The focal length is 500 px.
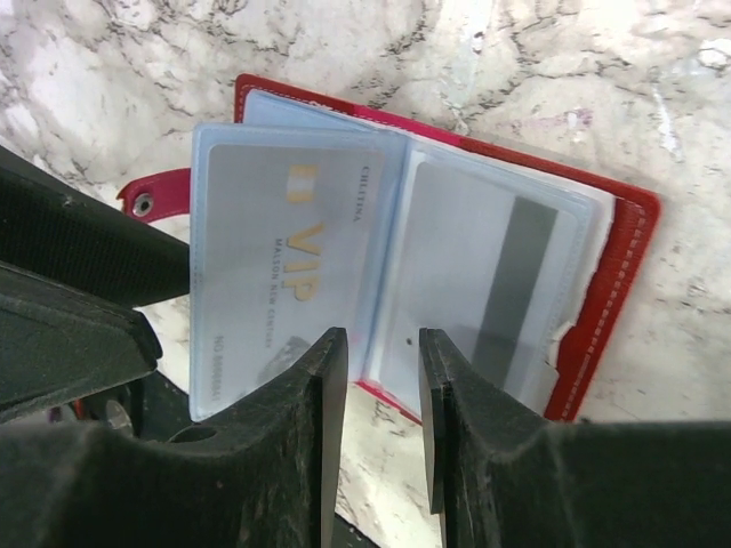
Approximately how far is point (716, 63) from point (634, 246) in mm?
45

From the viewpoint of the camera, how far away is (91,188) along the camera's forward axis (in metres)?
0.30

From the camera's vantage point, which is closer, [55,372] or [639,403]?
[55,372]

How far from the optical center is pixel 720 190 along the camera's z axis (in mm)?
111

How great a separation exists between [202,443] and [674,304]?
0.387ft

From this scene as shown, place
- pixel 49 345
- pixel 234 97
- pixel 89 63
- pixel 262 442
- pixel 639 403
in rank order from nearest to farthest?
1. pixel 262 442
2. pixel 49 345
3. pixel 639 403
4. pixel 234 97
5. pixel 89 63

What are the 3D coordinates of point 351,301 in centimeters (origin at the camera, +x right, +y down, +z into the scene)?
(-0.5, 1.0, 17.4)

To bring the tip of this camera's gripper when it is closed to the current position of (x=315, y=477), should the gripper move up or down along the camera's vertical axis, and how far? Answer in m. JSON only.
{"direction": "down", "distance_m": 0.020}

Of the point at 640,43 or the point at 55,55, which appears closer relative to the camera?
the point at 640,43

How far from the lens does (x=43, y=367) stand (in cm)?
10.8

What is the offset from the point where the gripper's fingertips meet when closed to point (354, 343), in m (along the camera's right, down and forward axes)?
(-0.010, 0.006, 0.035)

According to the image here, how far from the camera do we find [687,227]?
0.386 ft

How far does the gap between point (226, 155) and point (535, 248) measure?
0.09 m

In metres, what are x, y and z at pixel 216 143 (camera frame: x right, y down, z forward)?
(-0.036, -0.032, 0.124)

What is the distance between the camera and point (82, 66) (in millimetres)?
273

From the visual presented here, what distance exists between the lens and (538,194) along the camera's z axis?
0.13 meters

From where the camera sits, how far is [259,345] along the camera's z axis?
0.517ft

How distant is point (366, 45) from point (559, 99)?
6.8cm

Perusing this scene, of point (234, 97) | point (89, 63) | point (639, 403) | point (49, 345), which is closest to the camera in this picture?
point (49, 345)

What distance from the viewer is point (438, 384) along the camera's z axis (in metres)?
0.10

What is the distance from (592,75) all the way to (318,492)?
119mm

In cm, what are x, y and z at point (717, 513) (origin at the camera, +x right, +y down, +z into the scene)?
(2.2, 1.5, 2.8)

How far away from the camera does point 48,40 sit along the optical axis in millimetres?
289

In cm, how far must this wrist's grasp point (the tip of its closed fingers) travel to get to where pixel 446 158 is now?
5.8

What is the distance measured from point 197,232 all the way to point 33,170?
49 millimetres

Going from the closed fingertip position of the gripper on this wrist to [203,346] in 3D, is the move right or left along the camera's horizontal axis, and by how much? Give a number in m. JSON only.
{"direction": "left", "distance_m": 0.052}

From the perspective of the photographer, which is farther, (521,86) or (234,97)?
(234,97)
